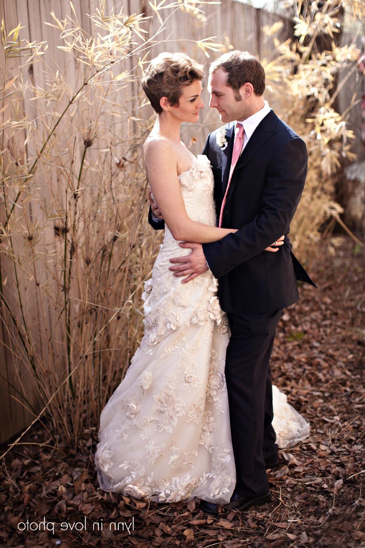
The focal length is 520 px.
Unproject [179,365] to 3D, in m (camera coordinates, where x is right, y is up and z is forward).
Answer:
(-0.01, -0.42, 2.34)

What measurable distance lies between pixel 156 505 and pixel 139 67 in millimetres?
2468

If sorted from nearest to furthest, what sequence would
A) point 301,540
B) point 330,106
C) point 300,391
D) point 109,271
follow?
point 301,540
point 109,271
point 300,391
point 330,106

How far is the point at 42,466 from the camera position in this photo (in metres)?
2.69

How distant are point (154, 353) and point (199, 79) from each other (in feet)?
4.07

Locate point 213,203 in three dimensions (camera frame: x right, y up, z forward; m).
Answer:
(0.14, 0.33, 2.40)

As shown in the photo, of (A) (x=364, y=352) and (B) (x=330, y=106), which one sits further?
(B) (x=330, y=106)

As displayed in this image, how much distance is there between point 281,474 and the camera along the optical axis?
268 centimetres

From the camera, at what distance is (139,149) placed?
2.87 meters

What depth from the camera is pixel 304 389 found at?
370cm

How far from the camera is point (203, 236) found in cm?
225

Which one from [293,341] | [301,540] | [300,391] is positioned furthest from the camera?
[293,341]

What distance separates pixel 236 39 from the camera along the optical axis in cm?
468

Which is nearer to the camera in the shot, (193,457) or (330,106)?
(193,457)

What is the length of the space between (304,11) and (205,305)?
2802mm

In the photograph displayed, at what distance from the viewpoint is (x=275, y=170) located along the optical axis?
2.16 meters

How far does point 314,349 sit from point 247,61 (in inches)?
110

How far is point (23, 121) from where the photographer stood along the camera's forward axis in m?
2.14

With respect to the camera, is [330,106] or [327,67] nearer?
[327,67]

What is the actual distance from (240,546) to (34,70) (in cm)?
255

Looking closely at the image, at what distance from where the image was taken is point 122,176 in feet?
10.5

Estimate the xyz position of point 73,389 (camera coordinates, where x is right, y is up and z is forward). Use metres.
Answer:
(-0.59, -0.62, 2.80)

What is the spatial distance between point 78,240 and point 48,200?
0.49 metres
